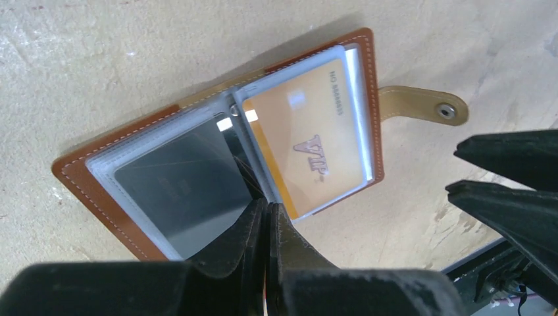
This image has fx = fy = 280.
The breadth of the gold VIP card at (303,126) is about 54 mm.
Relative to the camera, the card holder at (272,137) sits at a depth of 142 mm.
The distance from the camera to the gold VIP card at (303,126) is 147 mm.
